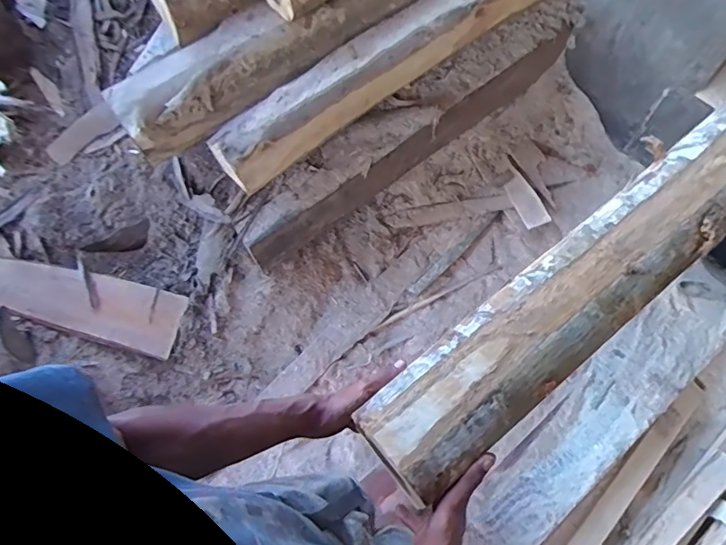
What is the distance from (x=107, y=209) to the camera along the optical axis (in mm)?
1455

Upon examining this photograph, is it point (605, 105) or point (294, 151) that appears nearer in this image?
point (294, 151)

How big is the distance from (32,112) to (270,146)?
0.755 metres

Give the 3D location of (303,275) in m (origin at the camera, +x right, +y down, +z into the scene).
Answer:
(-0.185, 0.007, 1.591)

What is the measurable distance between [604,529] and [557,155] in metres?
1.185

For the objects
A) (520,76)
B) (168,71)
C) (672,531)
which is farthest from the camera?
(520,76)

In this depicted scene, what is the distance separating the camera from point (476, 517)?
133.4 cm

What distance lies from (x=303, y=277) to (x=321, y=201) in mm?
260

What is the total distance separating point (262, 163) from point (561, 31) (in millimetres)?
1084

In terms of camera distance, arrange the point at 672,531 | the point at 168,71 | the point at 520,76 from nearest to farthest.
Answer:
the point at 168,71 → the point at 672,531 → the point at 520,76

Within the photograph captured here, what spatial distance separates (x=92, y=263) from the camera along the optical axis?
147.7cm

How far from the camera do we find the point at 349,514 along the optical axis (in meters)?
0.701

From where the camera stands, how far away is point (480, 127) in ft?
5.623

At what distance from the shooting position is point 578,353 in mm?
601

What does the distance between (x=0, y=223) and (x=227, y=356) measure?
0.709 metres

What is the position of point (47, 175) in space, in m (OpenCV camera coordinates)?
(-0.907, -0.279, 1.463)

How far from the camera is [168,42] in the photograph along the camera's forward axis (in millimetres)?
1485

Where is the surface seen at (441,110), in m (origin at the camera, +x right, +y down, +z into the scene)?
(0.229, -0.475, 1.490)

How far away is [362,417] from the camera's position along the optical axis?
0.569 m

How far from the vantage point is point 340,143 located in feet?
4.736

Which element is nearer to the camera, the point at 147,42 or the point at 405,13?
the point at 405,13

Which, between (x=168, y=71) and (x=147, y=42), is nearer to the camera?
(x=168, y=71)

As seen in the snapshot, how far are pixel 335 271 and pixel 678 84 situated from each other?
3.760 ft
